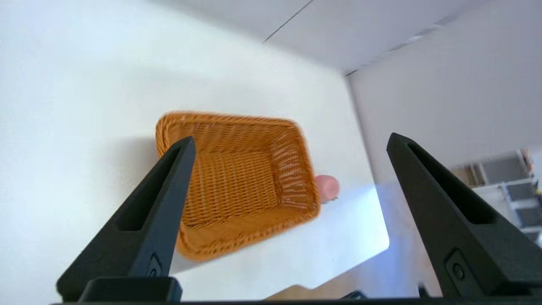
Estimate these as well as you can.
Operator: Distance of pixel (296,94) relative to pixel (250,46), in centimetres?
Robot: 16.9 centimetres
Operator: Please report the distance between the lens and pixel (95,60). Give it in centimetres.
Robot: 39.1 centimetres
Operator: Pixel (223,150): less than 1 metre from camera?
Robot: Yes
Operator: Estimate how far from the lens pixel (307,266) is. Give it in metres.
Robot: 0.576 metres
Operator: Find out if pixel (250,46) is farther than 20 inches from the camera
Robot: Yes
